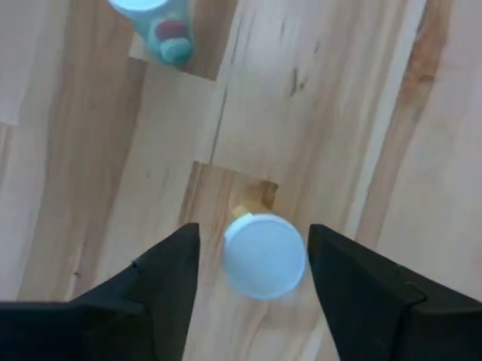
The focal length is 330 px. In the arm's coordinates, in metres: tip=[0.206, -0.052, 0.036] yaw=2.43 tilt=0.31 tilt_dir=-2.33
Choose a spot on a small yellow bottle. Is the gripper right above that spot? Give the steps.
Small yellow bottle: at (263, 255)
Spot straight below the gripper: (260, 240)
Gap right in the image: about 0.000 m
Gap up in the image: about -0.004 m
Image right, in the arm's axes = (cos(yaw), sin(yaw)) = (cos(2.43), sin(2.43)) = (-0.757, 0.653)
Image up, in the arm's axes = (-sin(yaw), cos(yaw)) = (-0.653, -0.757)
Move = gap right * image right + gap up * image up = 0.000 * (-0.757, 0.653) + (-0.004) * (-0.653, -0.757) = (0.003, 0.003) m
New position = tip + move = (0.206, -0.052) + (0.003, 0.003) = (0.209, -0.049) m
Length of the move = sqrt(0.003^2 + 0.003^2) = 0.004 m
Lined up (within 0.02 m)? 0.004 < 0.02, so yes
